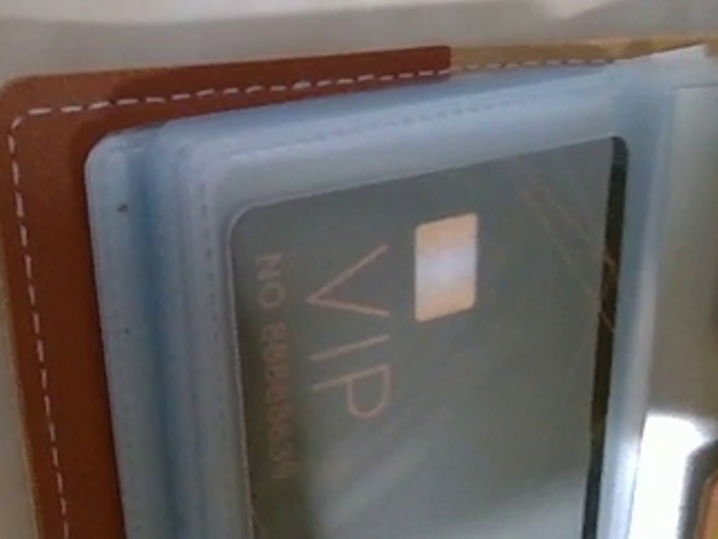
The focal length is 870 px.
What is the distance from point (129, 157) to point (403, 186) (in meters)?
0.029

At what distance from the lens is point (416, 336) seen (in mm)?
99

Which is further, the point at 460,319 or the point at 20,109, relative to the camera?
the point at 460,319

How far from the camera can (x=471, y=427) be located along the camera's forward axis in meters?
0.107

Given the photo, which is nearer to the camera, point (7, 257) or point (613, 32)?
point (7, 257)

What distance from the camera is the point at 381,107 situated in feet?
0.306

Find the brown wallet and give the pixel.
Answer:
(40, 292)

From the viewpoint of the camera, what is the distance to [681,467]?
13.2 cm

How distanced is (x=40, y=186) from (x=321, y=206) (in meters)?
0.028

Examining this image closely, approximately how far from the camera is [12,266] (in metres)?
0.080

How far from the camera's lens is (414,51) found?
107 millimetres

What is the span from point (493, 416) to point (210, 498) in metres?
0.038

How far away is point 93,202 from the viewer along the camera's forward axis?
80 millimetres

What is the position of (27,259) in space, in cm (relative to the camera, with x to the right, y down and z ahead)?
(-3.2, -0.1, 8.0)

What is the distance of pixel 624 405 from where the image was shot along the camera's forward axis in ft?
0.400

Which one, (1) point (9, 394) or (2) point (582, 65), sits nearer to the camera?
(1) point (9, 394)

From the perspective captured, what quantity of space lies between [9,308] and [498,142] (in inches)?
2.17

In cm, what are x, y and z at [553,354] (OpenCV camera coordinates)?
(2.4, 1.1, 11.2)
